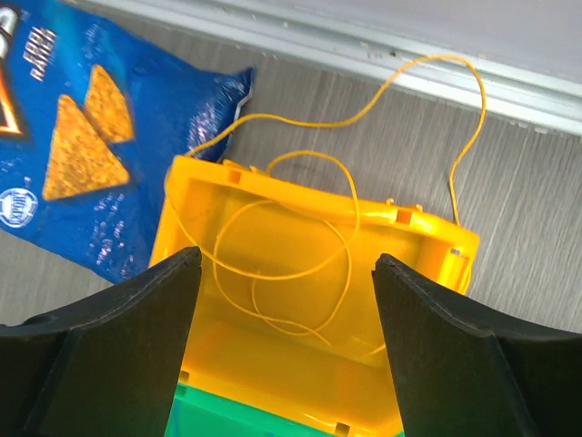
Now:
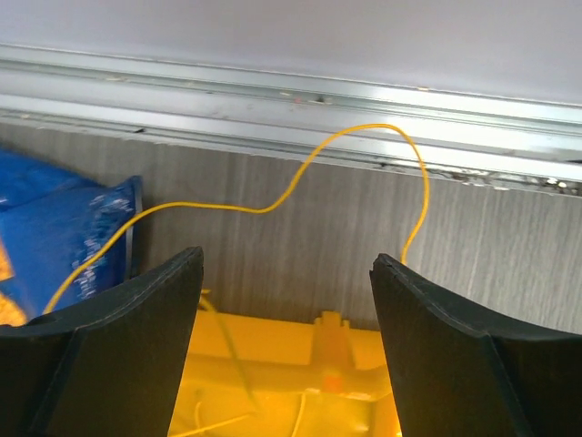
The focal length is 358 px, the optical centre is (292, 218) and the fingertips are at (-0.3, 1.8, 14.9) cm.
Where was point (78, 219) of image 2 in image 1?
[202, 90]
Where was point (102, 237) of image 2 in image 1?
[219, 109]
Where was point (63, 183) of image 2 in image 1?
[186, 68]
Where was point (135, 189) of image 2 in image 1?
[250, 77]
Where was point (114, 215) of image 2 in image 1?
[230, 93]
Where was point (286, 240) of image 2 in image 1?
[357, 148]
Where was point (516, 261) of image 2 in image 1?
[543, 193]
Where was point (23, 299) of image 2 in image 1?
[133, 162]
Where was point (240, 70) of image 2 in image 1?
[331, 18]
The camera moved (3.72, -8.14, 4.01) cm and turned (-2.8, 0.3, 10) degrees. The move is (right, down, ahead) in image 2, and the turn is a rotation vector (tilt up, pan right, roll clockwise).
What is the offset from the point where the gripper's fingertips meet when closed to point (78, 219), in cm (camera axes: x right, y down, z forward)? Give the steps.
Same point in image 1: (202, 90)
Lens distortion: small
With the camera's turn undone = (202, 90) rotated by (2.8, -0.3, -10) degrees = (176, 88)
Shift in y = 88 - 219 = -131 px
Pixels from centre = 88 - 218 = -130 px
Depth = (focal length * move down - pixels from centre * move ahead) / shift = (358 * (-8.14) - (-130) * 4.01) / (-131) = (-2914.12 - (-521.3)) / (-131) = -2392.82 / (-131) = 18.3 cm
Right of the camera = (x - centre x) * depth / focal length = (78 - 292) * 18.3 / 358 = -10.9 cm
Down from the camera = (y - centre y) * depth / focal length = (219 - 218) * 18.3 / 358 = 0.1 cm
Offset = (right, down, depth) - fingertips = (-10.9, 0.1, 18.3) - (-0.3, 1.8, 14.9) = (-10.6, -1.7, 3.4) cm
Would the fingertips close on that exact spot? no
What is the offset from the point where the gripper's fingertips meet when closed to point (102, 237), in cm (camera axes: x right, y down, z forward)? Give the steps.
Same point in image 1: (219, 109)
Lens distortion: small
With the camera's turn undone = (219, 109) rotated by (2.8, -0.3, -10) degrees = (196, 104)
Shift in y = 104 - 237 = -133 px
Pixels from centre = 104 - 218 = -114 px
Depth = (focal length * move down - pixels from centre * move ahead) / shift = (358 * (-8.14) - (-114) * 4.01) / (-133) = (-2914.12 - (-457.14)) / (-133) = -2456.98 / (-133) = 18.5 cm
Right of the camera = (x - centre x) * depth / focal length = (102 - 292) * 18.5 / 358 = -9.8 cm
Down from the camera = (y - centre y) * depth / focal length = (237 - 218) * 18.5 / 358 = 1.0 cm
Offset = (right, down, depth) - fingertips = (-9.8, 1.0, 18.5) - (-0.3, 1.8, 14.9) = (-9.5, -0.8, 3.6) cm
Would the fingertips close on that exact spot? no
